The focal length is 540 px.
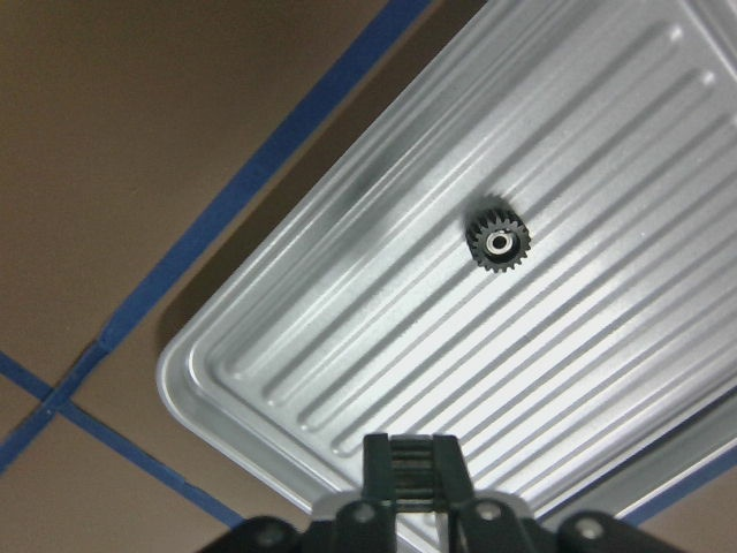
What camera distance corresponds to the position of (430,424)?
23.6 centimetres

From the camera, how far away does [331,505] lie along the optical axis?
0.125 metres

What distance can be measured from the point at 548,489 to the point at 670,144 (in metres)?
0.161

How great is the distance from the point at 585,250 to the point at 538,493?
0.122 meters

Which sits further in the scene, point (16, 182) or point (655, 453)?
point (655, 453)

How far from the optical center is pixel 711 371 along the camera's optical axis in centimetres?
22.2

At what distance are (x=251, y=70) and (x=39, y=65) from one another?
0.239 ft

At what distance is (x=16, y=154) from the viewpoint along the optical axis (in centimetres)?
19.5

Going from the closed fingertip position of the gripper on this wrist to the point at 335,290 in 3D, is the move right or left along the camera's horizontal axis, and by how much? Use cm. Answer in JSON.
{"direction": "left", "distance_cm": 2.6}

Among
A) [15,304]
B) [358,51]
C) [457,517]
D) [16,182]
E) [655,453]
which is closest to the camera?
[457,517]

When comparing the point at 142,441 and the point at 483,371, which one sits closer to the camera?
the point at 483,371

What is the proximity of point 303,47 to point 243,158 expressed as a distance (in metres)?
0.044

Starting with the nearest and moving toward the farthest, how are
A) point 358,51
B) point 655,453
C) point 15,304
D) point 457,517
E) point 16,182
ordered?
point 457,517
point 358,51
point 16,182
point 15,304
point 655,453

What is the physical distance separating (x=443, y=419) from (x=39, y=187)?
0.612 ft

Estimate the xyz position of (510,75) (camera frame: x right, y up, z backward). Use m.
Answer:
(0.046, 0.067, -0.178)

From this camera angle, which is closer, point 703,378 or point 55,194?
point 55,194

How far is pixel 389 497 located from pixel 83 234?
0.516ft

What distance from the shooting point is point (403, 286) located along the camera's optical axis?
0.689 ft

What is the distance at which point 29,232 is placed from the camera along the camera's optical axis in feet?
0.678

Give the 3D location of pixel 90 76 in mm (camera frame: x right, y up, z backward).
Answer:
(-96, 69, -183)

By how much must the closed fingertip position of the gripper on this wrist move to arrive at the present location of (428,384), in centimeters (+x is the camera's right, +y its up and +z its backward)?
(1.3, 1.2, -6.8)

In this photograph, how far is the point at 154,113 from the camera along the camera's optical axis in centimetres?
18.8

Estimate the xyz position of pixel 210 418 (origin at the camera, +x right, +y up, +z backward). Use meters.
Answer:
(-0.069, -0.061, -0.230)

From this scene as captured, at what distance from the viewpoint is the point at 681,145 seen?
18.6cm

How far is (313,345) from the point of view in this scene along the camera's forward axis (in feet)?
0.727

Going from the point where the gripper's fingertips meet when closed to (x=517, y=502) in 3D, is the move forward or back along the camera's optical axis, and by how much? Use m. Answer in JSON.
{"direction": "back", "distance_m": 0.025}

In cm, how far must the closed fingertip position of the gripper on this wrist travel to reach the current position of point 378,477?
3.1
